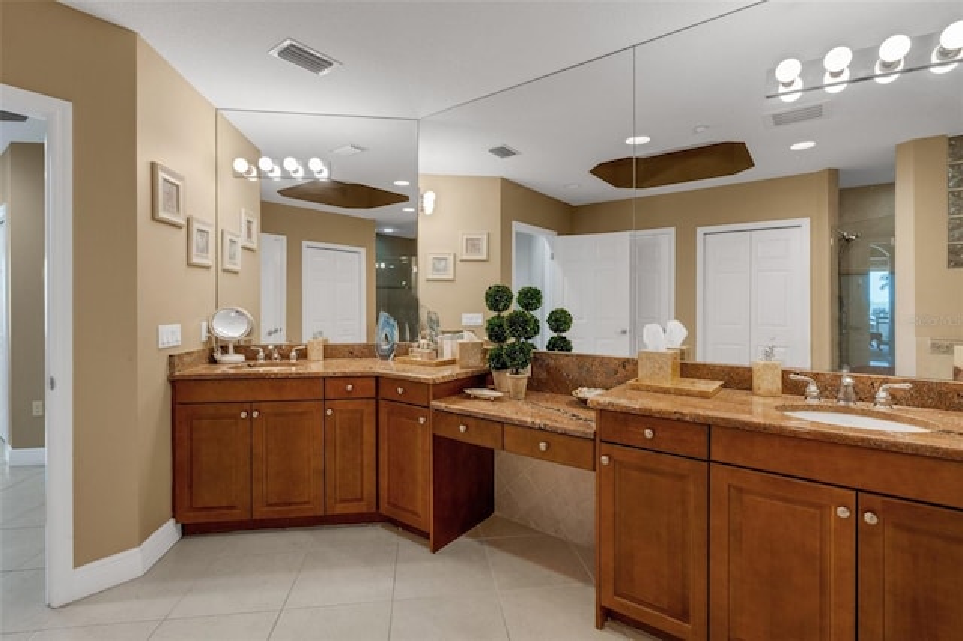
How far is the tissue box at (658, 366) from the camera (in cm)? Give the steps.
Edges: (637, 366), (680, 366)
Physical size ≈ 19.2 cm
Size in pixels = 680 − 637 = 43 px
Focal length ≈ 450 px
Distance = focal length × physical size / size in pixels = 450 × 19.2 / 43 = 200.9 cm
